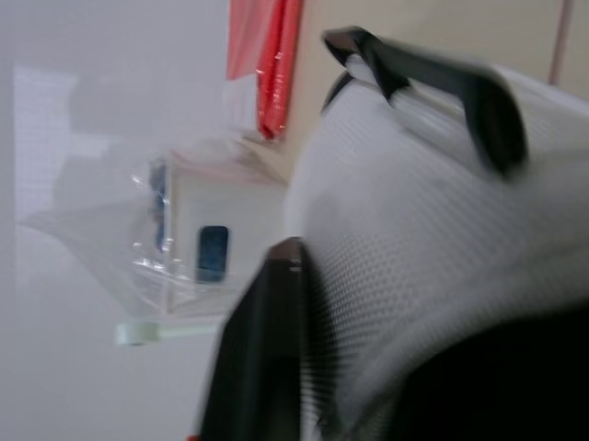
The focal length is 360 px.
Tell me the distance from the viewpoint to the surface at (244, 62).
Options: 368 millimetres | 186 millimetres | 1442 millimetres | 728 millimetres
368 millimetres
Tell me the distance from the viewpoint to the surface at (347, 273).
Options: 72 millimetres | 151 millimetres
72 millimetres
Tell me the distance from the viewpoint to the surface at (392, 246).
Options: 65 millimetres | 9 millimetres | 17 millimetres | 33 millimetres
65 millimetres
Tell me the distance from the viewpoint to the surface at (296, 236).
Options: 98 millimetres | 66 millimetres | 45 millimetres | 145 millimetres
98 millimetres
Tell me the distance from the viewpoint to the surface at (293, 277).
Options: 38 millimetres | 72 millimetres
72 millimetres
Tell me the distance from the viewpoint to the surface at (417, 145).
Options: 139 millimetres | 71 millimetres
71 millimetres
